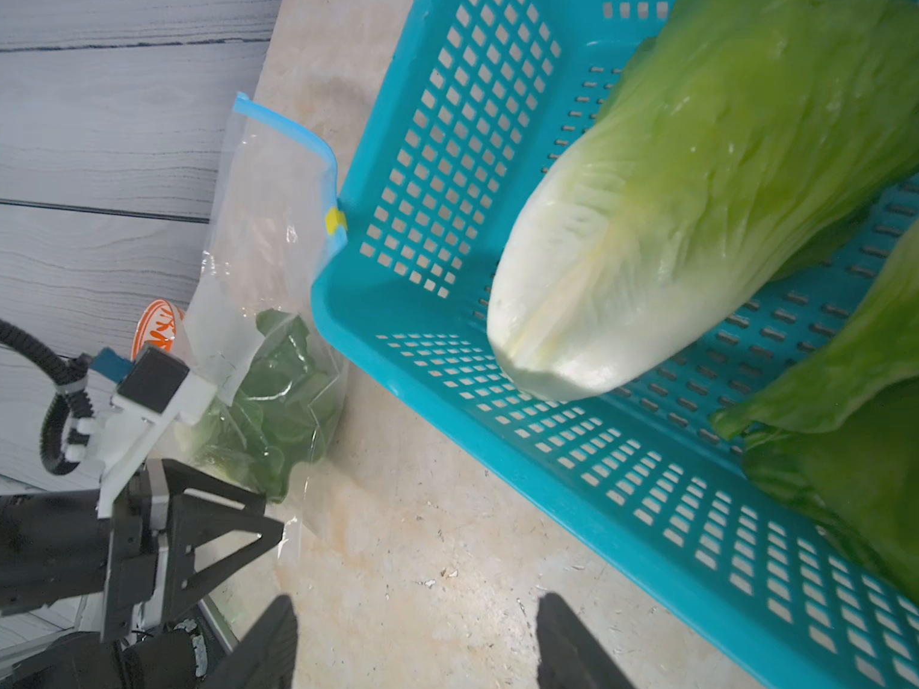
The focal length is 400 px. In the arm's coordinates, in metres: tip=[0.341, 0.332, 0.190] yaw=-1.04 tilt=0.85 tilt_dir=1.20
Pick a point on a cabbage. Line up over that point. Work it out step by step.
Cabbage: at (790, 98)
Where the gripper would land: (595, 511)
Error right in the image ≈ 0.086 m
Error up in the image ≈ 0.131 m
Image right, in the arm's axes = (cos(yaw), sin(yaw)) = (cos(-1.04), sin(-1.04)) = (0.506, -0.862)
Image up, in the arm's axes = (-sin(yaw), cos(yaw)) = (0.862, 0.506)
Move = error right · image right + error up · image up = 0.086 · (0.506, -0.862) + 0.131 · (0.862, 0.506) = (0.156, -0.008) m
Target = tip + move = (0.341, 0.332) + (0.156, -0.008) = (0.497, 0.324) m
Distance to move = √(0.156² + (-0.008)²) = 0.156 m
Lined up before the move (within 0.02 m)? 0.156 ≥ 0.02, so no
